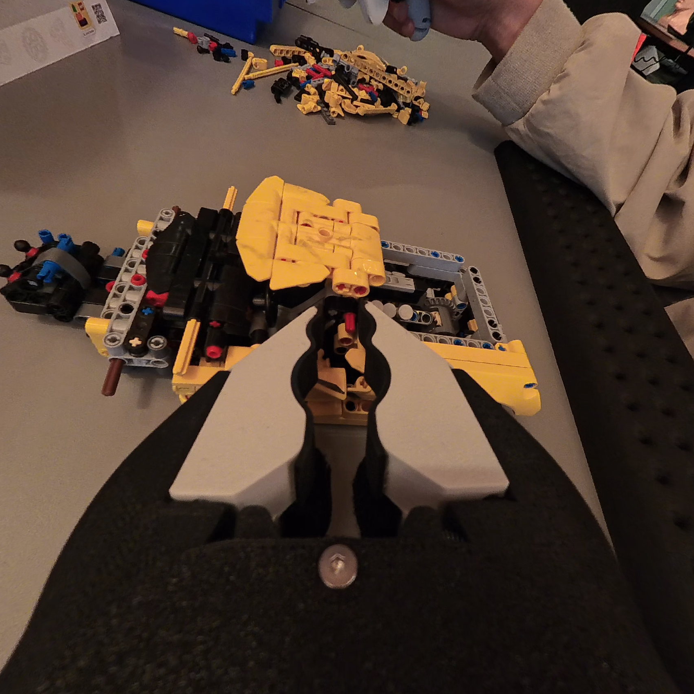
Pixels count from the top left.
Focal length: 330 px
How far away does point (412, 430) sit from the point where this was shot in centimeters?
8 centimetres.
Estimate the camera's range to point (643, 389). I need it in centimeters.
22 centimetres.
distance from camera to point (673, 151) in centimeters?
30 centimetres.
Estimate depth: point (158, 77). I need it in centimeters.
29 centimetres.
Say whether point (288, 428) is located less than 4 centimetres from the camera that shot this.
No.
Now find how far point (660, 340) is from point (288, 428). I need it in centimeters.
30 centimetres.
Of point (407, 315) and point (660, 340), which has the smaller depth?
Point (407, 315).
